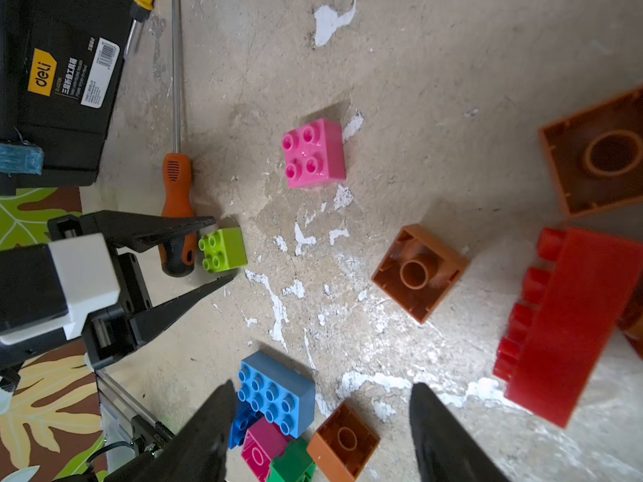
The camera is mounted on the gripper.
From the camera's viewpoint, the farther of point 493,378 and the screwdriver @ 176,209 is the screwdriver @ 176,209.
